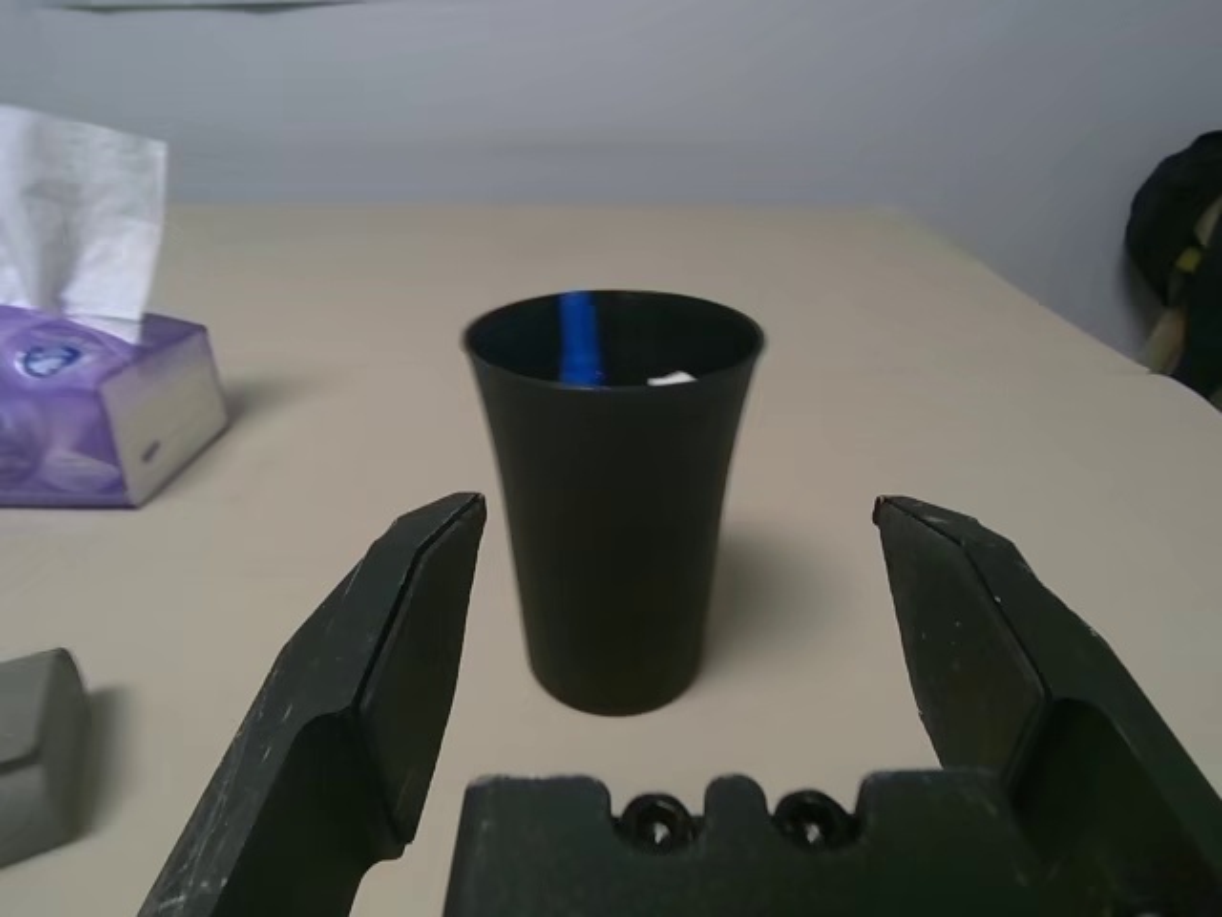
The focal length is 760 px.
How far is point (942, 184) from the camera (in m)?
1.367
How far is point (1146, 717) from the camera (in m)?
0.073
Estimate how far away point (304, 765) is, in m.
0.073
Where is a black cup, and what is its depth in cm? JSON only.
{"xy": [615, 493], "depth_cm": 19.0}
